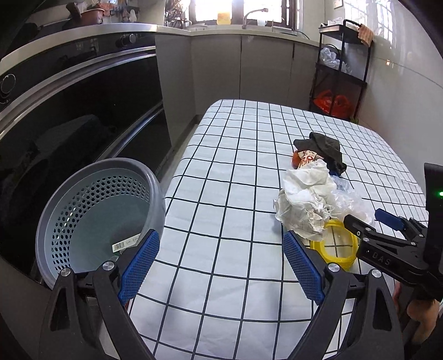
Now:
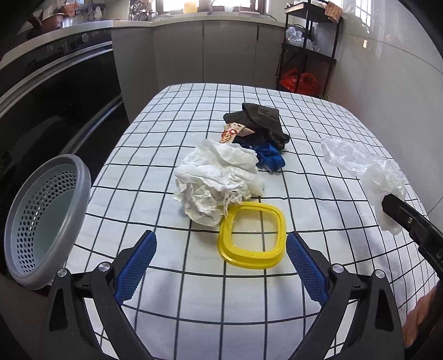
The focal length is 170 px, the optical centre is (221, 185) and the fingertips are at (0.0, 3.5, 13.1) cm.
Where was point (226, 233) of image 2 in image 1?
[322, 247]
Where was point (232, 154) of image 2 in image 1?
[326, 183]
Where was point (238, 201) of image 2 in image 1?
[326, 220]
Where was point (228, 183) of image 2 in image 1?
[320, 206]
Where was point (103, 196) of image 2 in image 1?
[184, 209]
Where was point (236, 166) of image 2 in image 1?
[319, 191]
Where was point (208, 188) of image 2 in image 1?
[314, 211]
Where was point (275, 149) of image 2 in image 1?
[337, 177]
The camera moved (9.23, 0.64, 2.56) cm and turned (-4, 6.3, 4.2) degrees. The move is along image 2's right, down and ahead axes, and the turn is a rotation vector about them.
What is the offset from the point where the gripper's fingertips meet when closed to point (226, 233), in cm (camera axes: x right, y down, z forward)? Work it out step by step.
Same point in image 1: (322, 247)
Lens distortion: too large to triangulate
Estimated depth ≈ 15.6 cm
Right of the camera = (x - centre x) * depth / focal length = (226 - 221) * 15.6 / 170 = 0.5 cm
Down from the camera = (y - centre y) * depth / focal length = (233 - 185) * 15.6 / 170 = 4.4 cm
From the fingertips = (right, down, depth) - fingertips = (0.5, 4.4, 15.6) - (0.0, 3.5, 13.1) = (0.5, 0.9, 2.5) cm
Between the fingers? no
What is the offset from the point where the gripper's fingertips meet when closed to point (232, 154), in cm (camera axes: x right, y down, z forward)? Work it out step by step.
Same point in image 1: (326, 183)
Lens distortion: too large to triangulate
Estimated depth ≈ 18.1 cm
Right of the camera = (x - centre x) * depth / focal length = (232 - 221) * 18.1 / 170 = 1.2 cm
Down from the camera = (y - centre y) * depth / focal length = (154 - 185) * 18.1 / 170 = -3.3 cm
From the fingertips = (right, down, depth) - fingertips = (1.2, -3.3, 18.1) - (0.0, 3.5, 13.1) = (1.2, -6.8, 5.0) cm
Between the fingers? no
